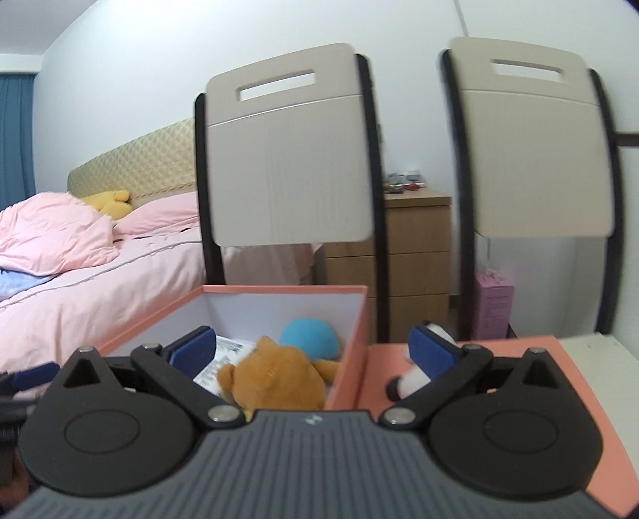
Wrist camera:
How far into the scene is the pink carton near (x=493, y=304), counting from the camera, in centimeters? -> 94.3cm
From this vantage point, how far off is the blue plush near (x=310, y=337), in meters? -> 0.411m
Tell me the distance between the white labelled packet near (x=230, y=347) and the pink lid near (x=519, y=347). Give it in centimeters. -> 42.0cm
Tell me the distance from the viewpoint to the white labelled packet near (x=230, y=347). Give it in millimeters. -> 404mm
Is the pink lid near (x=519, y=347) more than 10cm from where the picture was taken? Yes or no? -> yes
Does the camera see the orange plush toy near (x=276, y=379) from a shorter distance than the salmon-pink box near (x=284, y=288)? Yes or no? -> yes
